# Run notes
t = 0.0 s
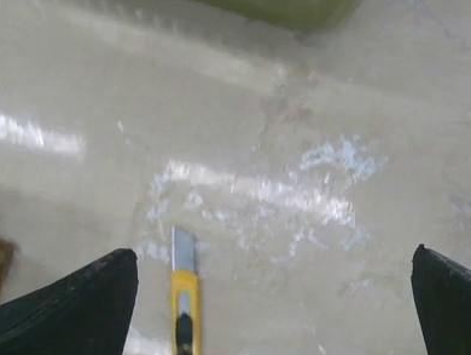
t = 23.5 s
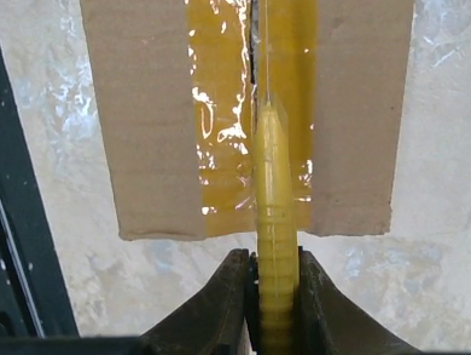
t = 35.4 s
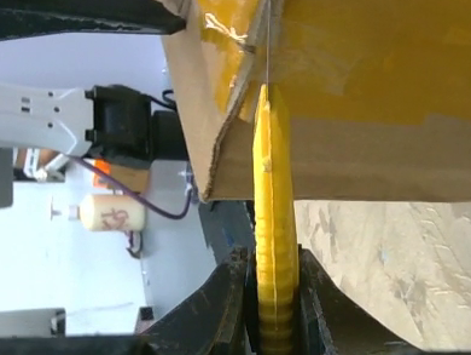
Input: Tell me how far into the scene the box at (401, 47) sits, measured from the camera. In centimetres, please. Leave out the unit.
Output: 13.5
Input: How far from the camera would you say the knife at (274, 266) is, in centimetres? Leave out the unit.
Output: 10.3
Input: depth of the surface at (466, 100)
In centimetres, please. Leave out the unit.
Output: 15.6
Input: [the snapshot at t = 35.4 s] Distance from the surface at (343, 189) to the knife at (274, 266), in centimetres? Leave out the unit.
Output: 9.0
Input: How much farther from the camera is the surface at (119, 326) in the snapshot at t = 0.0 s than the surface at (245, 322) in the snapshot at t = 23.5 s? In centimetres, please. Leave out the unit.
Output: 2.9
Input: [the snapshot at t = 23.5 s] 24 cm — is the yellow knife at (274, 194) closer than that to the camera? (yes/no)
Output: Yes.
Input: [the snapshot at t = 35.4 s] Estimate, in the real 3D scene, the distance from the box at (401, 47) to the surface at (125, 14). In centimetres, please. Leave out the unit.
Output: 10.6
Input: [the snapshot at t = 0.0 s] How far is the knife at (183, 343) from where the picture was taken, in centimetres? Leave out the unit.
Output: 39.1
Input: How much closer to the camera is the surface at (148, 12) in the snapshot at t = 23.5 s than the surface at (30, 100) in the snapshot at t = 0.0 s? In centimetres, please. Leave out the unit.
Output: 25.7
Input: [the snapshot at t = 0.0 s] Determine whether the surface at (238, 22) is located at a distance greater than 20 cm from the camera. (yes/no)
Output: Yes.
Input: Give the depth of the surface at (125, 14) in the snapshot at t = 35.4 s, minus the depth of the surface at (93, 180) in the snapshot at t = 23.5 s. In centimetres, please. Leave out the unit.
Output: -15.7
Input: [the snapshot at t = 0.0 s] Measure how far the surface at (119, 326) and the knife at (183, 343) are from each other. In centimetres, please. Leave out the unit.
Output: 27.4
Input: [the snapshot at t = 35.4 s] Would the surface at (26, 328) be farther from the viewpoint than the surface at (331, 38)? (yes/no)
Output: Yes.
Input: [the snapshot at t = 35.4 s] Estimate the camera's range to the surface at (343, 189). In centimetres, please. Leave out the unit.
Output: 18.5
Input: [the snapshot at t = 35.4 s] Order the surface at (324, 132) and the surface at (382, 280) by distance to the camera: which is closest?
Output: surface at (324, 132)
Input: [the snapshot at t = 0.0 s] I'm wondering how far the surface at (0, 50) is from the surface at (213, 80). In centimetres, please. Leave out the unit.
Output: 17.9
